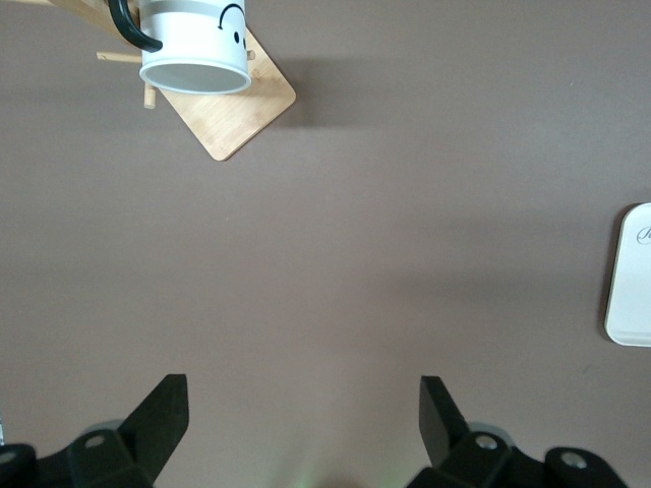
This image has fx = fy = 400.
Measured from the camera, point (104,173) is 0.635m away.
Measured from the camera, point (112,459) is 0.097m away.
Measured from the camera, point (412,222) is 0.610m away.
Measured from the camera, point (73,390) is 0.714m away.
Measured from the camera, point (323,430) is 0.688m away.
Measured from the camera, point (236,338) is 0.669m away.
